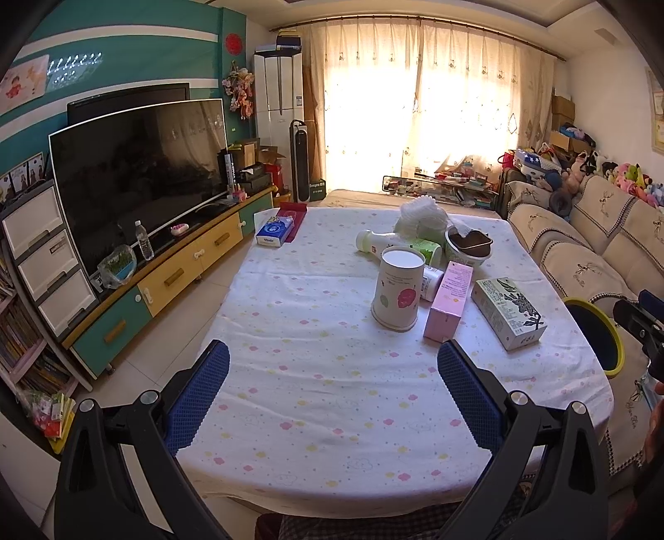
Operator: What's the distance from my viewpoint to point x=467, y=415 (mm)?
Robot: 74 mm from the camera.
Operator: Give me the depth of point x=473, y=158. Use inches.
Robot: Maybe 93.2 in.
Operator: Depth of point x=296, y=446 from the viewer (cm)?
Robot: Close to 19.5 cm.
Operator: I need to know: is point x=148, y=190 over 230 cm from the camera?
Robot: no
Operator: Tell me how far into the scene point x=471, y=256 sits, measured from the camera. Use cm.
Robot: Somewhere near 37.0 cm.
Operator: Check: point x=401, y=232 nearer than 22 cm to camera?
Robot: no
